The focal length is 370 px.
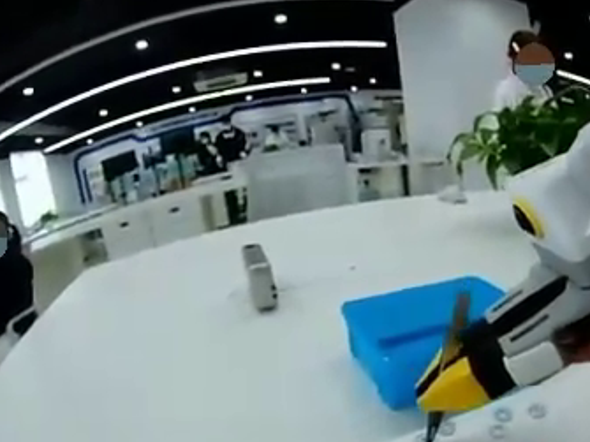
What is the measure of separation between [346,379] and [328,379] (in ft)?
0.057

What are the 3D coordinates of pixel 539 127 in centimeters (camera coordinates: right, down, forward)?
(44.9, -21.6, 59.3)

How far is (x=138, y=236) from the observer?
8.432 feet

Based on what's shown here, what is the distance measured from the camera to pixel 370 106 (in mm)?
5311

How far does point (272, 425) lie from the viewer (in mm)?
277

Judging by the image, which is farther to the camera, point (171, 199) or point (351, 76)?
point (351, 76)

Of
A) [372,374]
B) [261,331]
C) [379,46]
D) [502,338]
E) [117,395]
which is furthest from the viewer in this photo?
[379,46]

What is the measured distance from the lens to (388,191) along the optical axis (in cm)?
392.5

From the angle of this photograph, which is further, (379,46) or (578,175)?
(379,46)

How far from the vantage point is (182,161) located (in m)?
5.326

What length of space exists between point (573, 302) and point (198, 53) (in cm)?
491.9

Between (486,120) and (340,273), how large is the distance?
540 millimetres

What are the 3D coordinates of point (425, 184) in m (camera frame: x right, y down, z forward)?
(1.277, -0.419, 3.579)

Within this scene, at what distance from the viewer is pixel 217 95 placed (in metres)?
5.417

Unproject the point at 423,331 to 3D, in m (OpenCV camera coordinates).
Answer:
(0.142, 0.118, 0.377)

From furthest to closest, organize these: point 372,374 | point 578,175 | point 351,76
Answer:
point 351,76
point 372,374
point 578,175

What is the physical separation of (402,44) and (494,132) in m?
3.391

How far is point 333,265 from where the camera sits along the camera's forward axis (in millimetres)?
648

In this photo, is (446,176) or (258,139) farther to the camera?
(258,139)

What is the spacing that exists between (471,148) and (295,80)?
510.3 centimetres

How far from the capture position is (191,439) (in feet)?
0.894

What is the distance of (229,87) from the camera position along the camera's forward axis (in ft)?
17.571

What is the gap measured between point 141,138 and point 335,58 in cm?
306.7
